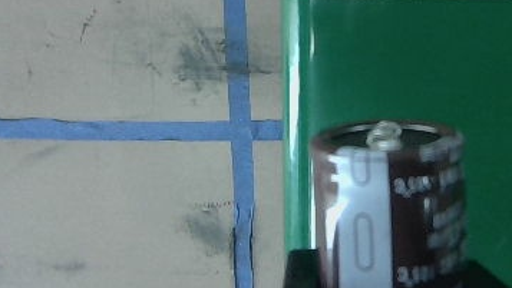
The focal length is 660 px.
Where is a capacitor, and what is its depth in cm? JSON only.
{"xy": [386, 178], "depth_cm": 11.9}
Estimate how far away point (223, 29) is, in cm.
30.7
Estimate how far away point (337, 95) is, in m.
0.238
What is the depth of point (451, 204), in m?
0.122
